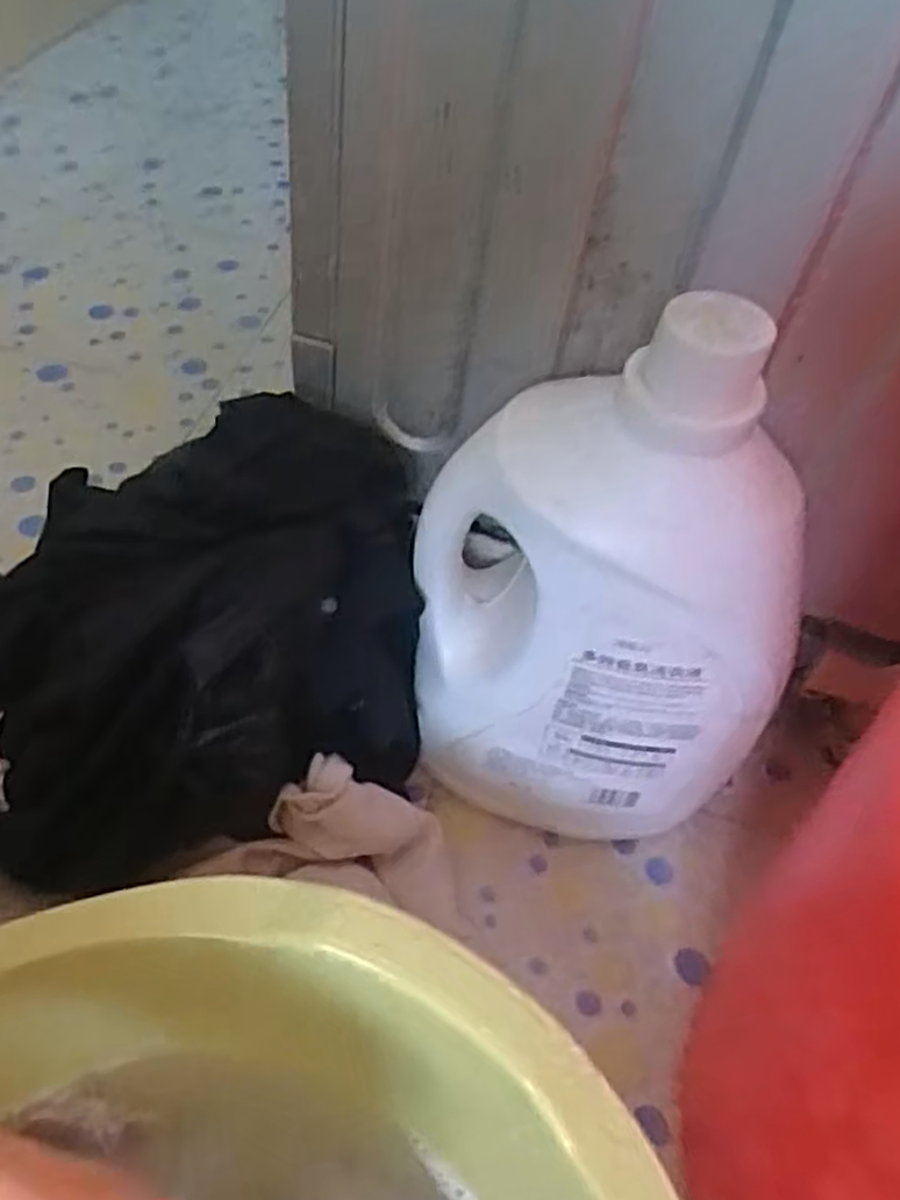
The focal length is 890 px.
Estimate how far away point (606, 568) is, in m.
0.430
